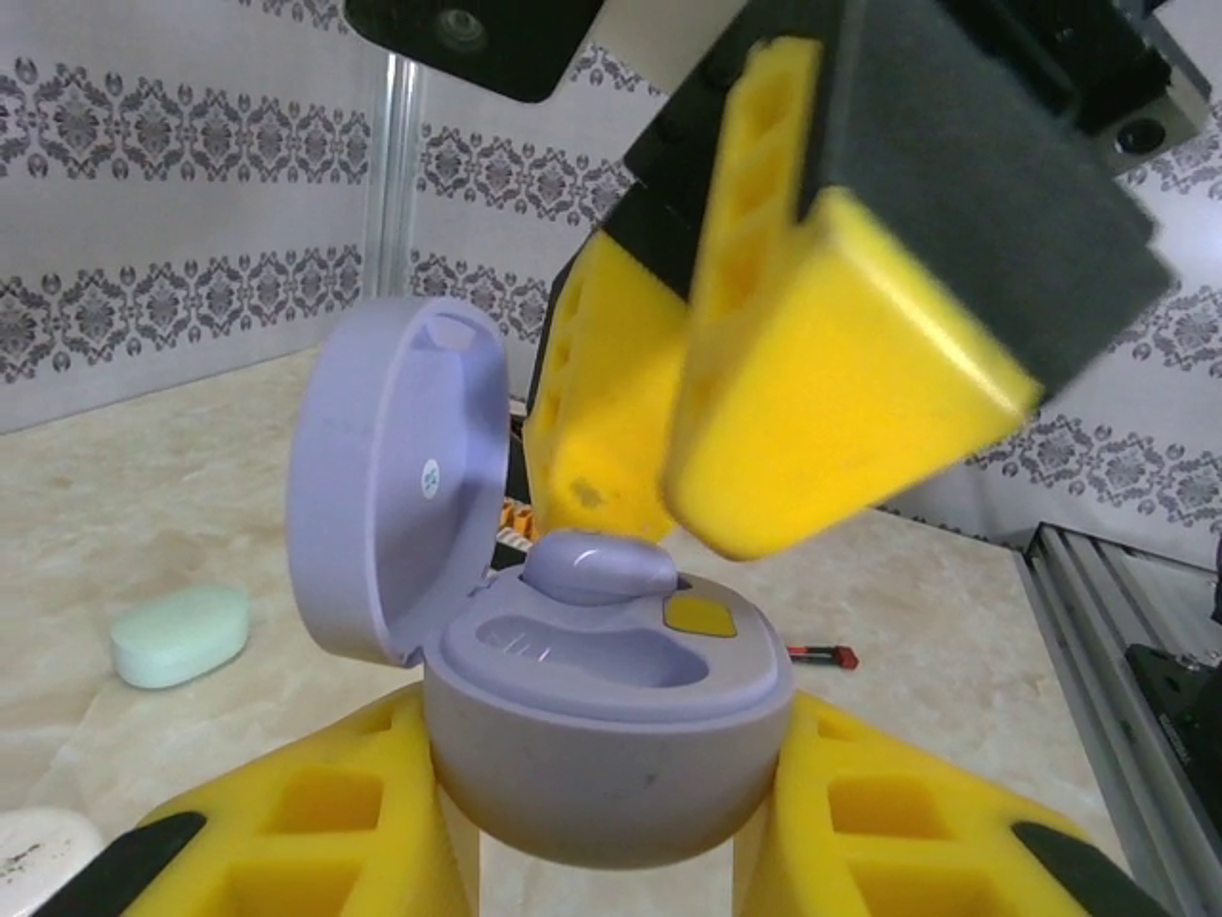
physical length of the earbud near [579, 568]: 20 mm.
farther from lens, the lid near [396, 581] or the lilac charging case near [608, 692]: The lid.
depth at the earbud near [579, 568]: 96 mm.
